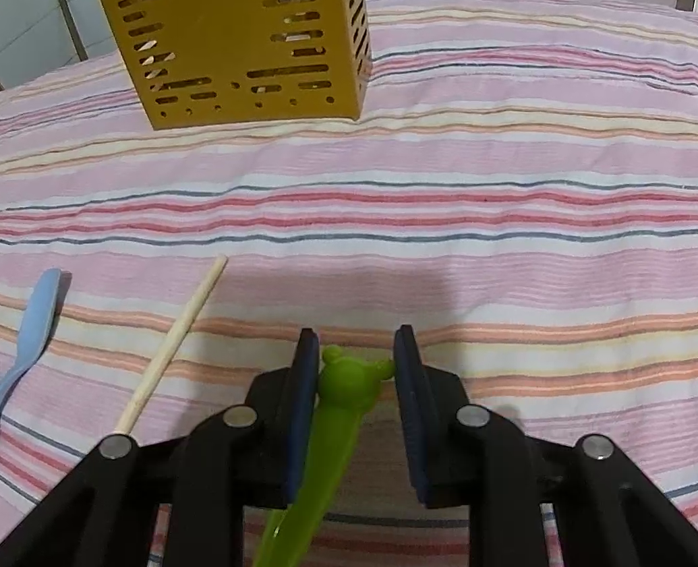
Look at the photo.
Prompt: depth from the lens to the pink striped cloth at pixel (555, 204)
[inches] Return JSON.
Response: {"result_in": 6.4}

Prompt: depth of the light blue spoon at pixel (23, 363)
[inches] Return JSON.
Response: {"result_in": 6.1}

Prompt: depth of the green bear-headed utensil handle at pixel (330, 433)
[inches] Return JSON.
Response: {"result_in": 4.2}

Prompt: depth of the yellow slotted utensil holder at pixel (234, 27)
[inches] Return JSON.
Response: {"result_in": 7.4}

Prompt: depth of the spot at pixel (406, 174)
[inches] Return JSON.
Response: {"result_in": 7.3}

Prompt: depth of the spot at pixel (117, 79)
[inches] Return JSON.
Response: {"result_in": 12.7}

